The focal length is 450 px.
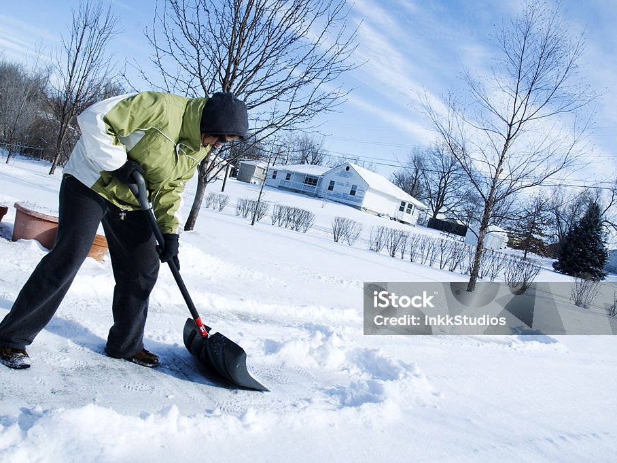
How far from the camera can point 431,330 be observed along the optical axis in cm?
558

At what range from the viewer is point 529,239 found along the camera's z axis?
38.1 m

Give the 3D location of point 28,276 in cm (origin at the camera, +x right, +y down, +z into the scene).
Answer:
(-233, 37, 365)

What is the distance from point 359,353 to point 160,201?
6.96 feet

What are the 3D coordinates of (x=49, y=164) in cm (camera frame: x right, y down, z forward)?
(-1903, -490, 3227)

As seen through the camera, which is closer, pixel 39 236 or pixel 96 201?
pixel 96 201

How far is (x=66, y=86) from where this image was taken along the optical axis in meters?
18.3

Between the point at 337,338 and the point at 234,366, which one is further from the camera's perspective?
the point at 337,338

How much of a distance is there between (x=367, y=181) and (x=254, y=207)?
83.5ft

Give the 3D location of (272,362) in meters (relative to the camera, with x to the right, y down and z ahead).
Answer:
(-0.27, 0.98, 3.32)

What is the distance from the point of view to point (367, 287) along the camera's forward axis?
6.86 m

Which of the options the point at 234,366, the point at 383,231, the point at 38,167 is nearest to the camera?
the point at 234,366

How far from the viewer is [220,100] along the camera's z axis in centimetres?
241

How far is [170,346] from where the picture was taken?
3127 mm

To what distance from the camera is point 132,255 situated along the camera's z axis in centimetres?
258

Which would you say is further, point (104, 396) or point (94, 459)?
point (104, 396)

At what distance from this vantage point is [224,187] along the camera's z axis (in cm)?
3687

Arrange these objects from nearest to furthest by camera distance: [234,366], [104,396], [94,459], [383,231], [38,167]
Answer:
[94,459] < [104,396] < [234,366] < [383,231] < [38,167]

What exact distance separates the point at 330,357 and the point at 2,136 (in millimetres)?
42935

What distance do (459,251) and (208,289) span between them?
39.4 ft

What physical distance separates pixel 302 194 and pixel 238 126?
149 feet

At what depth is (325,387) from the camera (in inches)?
118

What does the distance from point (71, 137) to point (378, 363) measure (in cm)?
2670
